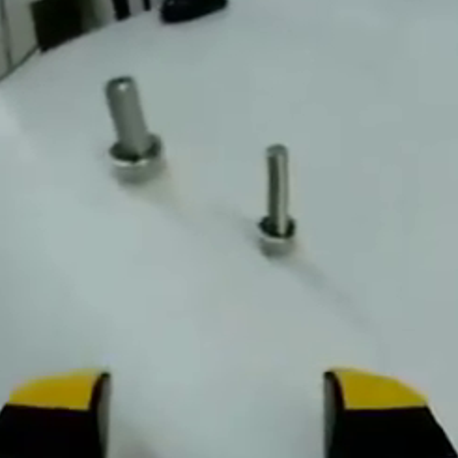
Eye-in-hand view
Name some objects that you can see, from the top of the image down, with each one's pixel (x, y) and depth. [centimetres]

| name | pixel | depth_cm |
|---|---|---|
| silver metal bolt | [135, 154] | 25.4 |
| silver metal bolt | [277, 229] | 19.2 |

